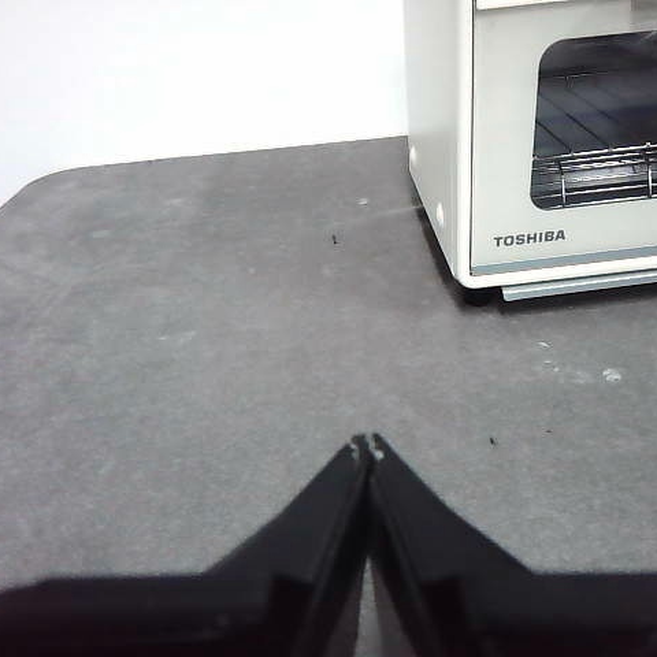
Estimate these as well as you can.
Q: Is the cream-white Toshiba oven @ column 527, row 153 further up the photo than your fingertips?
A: Yes.
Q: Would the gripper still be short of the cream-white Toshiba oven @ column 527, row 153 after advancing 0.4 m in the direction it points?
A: no
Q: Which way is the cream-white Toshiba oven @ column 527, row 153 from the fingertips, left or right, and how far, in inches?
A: 3.3 in to the right or so.
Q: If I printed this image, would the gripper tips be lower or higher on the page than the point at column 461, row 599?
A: The gripper tips are higher in the image.
